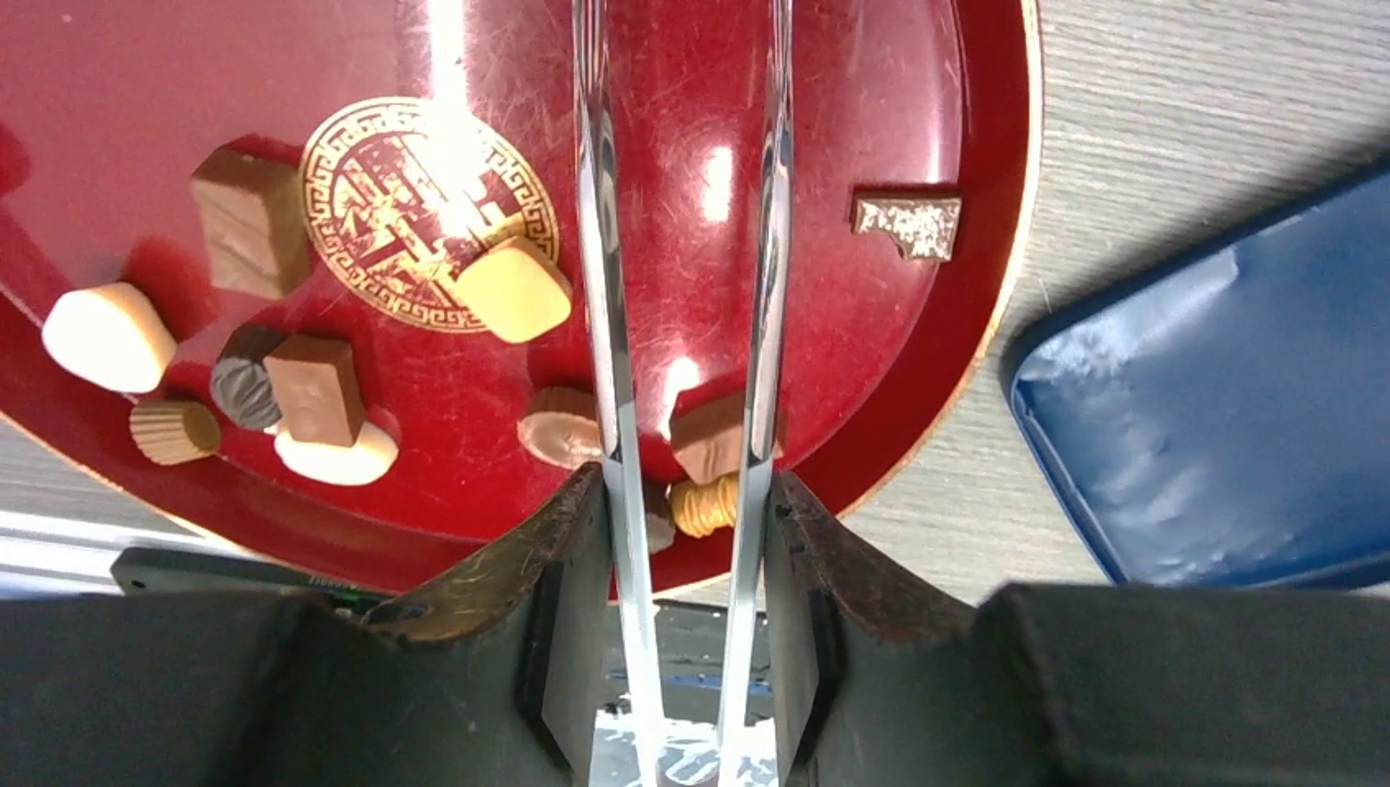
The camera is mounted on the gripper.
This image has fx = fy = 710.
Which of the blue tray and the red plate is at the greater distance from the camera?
I'd go with the blue tray.
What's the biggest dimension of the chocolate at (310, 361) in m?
I'd say 0.036 meters.
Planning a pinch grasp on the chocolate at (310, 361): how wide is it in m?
About 0.024 meters across.
